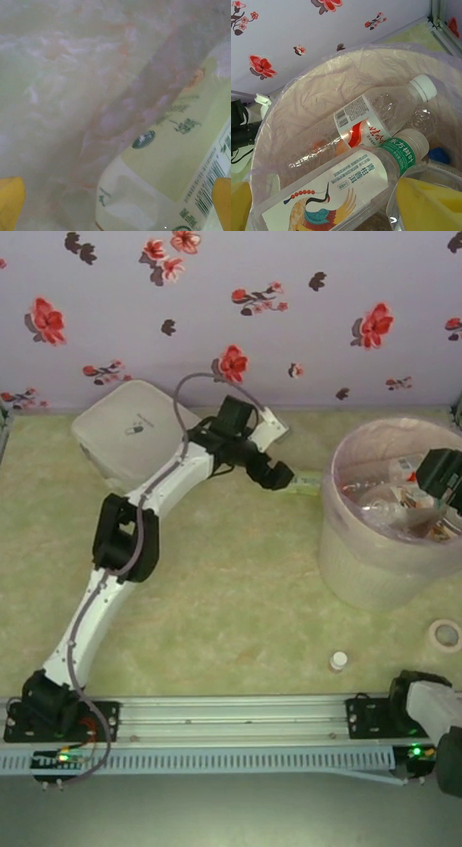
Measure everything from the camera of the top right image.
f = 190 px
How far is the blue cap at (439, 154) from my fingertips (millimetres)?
228 millimetres.
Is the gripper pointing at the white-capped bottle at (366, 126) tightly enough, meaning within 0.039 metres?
Nope.
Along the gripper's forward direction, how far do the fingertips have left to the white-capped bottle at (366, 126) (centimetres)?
12.4 centimetres.
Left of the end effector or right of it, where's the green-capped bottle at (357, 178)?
Right.
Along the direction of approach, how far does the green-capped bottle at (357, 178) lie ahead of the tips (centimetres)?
6.5 centimetres.
